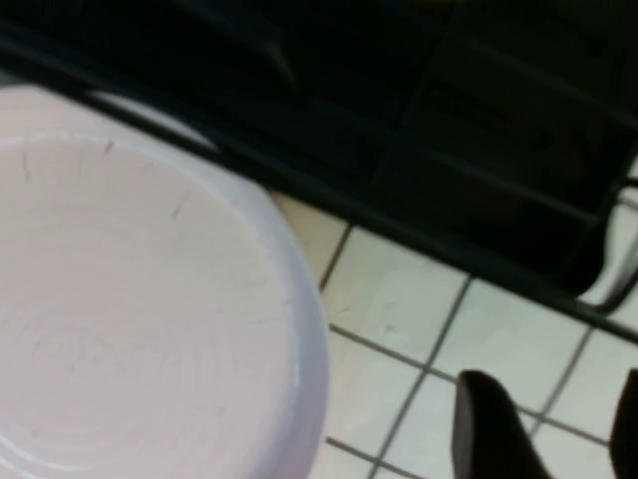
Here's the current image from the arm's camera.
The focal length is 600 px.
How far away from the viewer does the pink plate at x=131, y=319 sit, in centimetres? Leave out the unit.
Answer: 24.9
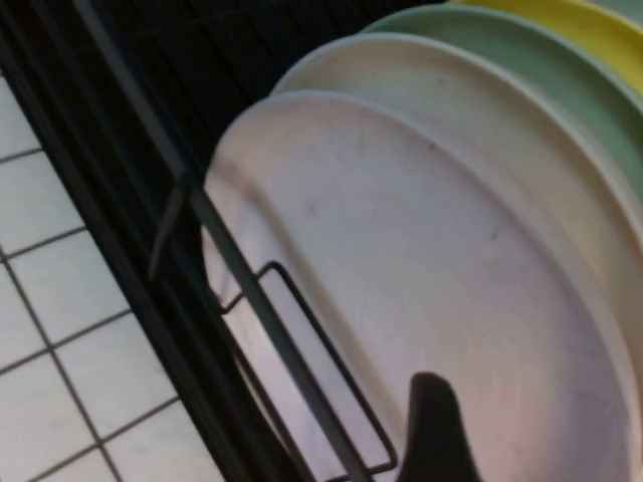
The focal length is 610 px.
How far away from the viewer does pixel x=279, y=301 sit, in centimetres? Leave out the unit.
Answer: 27.6
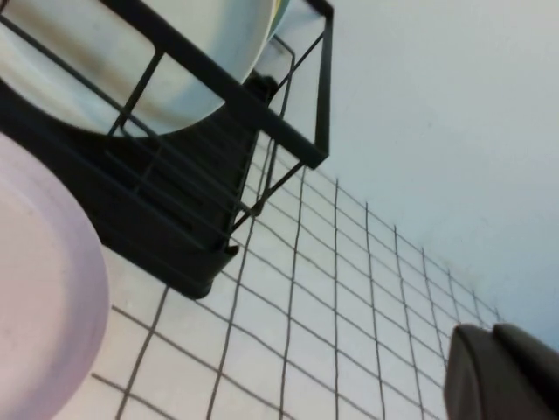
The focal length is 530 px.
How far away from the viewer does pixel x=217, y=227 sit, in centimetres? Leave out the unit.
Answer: 38.4
